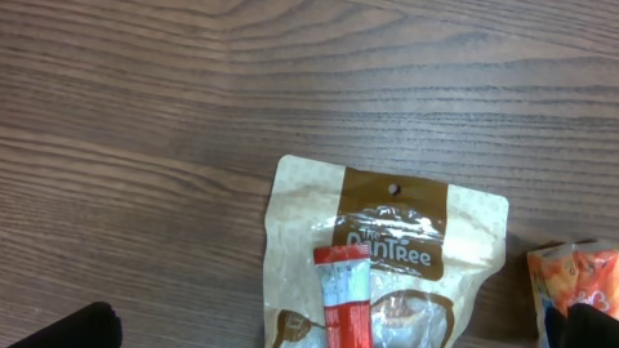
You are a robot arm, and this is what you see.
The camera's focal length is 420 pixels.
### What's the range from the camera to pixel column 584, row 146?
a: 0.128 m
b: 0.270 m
b: 0.270 m

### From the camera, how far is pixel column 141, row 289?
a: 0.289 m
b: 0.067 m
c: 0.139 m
a: 0.289 m

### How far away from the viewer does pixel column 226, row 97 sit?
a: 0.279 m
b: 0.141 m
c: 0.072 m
a: 0.279 m

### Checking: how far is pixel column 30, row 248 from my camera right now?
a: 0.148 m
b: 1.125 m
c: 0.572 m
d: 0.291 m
d: 0.291 m

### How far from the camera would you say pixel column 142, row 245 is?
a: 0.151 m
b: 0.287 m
b: 0.287 m

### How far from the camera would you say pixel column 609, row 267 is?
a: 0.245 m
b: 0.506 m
a: 0.245 m

